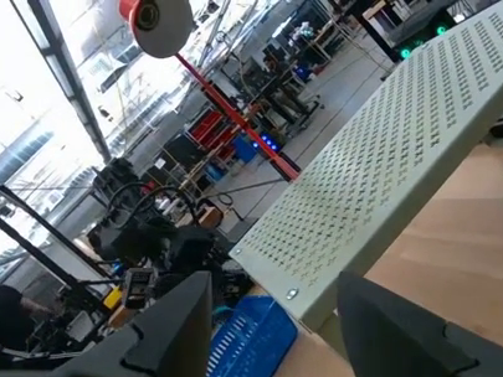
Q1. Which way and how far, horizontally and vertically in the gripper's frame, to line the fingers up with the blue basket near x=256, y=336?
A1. right: 0.3 inches and down: 9.7 inches

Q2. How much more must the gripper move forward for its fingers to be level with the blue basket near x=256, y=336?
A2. 12.2 inches

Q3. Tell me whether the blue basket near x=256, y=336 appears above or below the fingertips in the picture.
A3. below

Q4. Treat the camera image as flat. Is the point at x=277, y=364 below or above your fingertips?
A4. below

